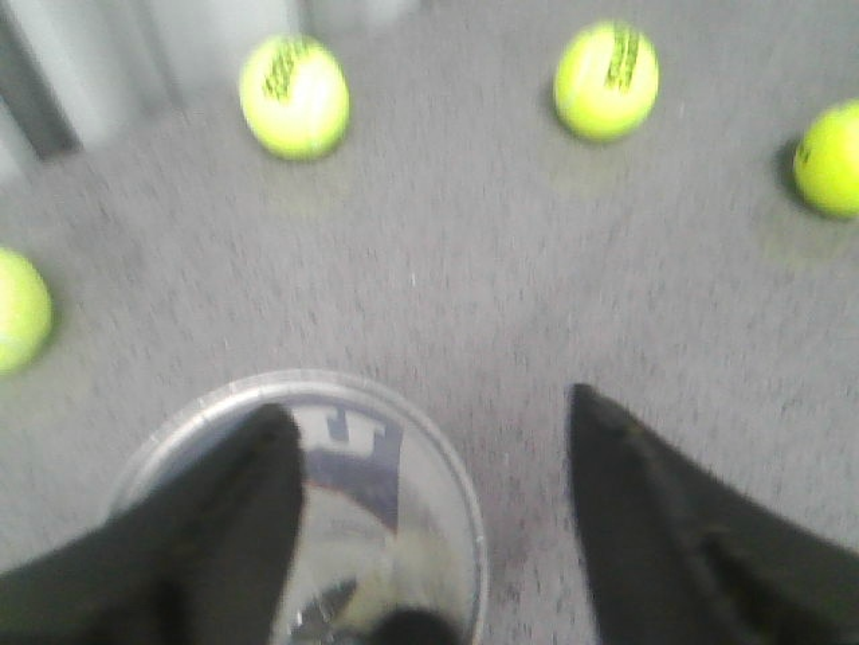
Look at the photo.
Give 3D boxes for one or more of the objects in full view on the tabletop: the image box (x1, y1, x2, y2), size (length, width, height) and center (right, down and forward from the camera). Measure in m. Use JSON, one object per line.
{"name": "yellow tennis ball", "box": [239, 36, 349, 159], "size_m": [0.064, 0.062, 0.066], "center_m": [-0.085, -0.135, 0.420]}

